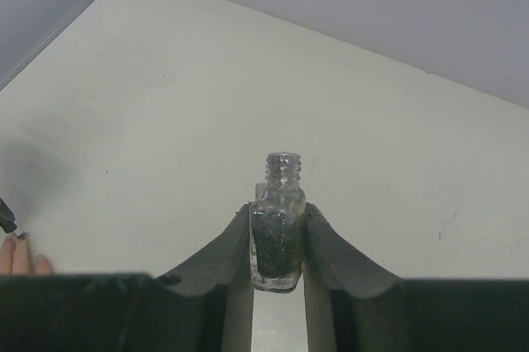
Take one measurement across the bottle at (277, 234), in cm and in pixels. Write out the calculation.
Real size ≈ 4.7 cm
Opposite edges: (277, 153), (277, 292)
Size in pixels = 292 − 153 = 139 px
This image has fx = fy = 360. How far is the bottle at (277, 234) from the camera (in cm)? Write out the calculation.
Depth = focal length × real size / size in pixels = 360 × 4.7 / 139 = 12.2 cm
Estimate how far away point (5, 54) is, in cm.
72.2
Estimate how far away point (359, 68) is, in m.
0.665
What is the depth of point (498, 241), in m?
0.520
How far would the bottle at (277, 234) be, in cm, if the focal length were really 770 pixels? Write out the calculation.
Depth = focal length × real size / size in pixels = 770 × 4.7 / 139 = 26.0 cm
